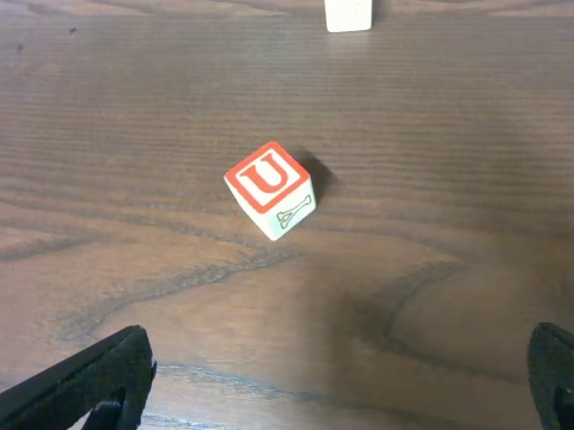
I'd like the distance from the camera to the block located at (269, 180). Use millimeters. 178
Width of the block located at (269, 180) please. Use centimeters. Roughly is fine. 3
